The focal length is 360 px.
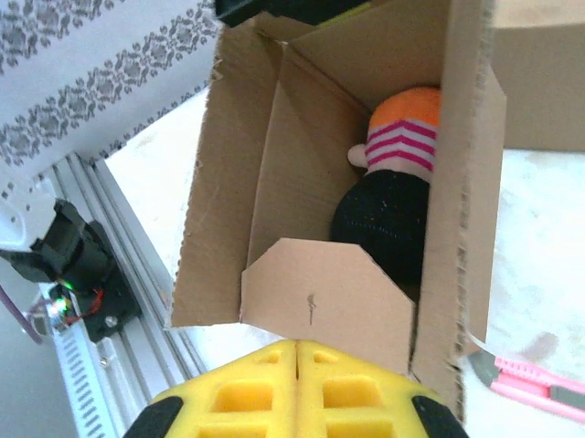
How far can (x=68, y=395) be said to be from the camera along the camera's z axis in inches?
17.04

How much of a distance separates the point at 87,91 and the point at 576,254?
775 mm

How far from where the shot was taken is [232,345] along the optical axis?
1.341 feet

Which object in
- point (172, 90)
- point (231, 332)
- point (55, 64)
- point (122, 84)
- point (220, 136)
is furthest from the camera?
point (172, 90)

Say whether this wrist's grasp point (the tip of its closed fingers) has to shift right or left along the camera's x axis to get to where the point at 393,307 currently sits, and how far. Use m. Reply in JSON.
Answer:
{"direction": "right", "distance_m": 0.055}

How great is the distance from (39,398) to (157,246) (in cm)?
23.2

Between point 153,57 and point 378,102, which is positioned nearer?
point 378,102

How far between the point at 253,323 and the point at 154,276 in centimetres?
28.3

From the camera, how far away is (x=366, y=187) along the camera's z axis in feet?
1.017

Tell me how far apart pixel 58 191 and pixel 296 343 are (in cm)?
70.2

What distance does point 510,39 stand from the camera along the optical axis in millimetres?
327

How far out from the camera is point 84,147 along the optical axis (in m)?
0.705

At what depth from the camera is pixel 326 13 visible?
0.197 metres

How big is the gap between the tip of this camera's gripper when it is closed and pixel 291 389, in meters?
0.026

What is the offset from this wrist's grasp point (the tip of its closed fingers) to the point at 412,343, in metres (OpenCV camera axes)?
(0.064, 0.029, 0.098)

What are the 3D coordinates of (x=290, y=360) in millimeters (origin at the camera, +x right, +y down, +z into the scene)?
(-1, 30, 78)

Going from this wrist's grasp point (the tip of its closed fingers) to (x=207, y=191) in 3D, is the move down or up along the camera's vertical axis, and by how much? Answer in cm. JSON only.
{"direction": "up", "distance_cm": 5.6}

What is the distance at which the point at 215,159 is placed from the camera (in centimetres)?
24.0

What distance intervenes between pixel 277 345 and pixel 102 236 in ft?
1.764

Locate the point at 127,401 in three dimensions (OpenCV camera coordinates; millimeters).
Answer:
(-187, 202, 402)

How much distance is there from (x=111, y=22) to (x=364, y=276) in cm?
65.1

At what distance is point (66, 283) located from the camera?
45.0 centimetres

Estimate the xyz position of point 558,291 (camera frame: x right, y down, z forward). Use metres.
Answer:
(0.264, 0.068, 0.353)

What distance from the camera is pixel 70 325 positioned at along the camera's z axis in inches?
18.84

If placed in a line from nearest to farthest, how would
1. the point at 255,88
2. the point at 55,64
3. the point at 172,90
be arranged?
1. the point at 255,88
2. the point at 55,64
3. the point at 172,90

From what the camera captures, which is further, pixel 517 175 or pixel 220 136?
pixel 517 175
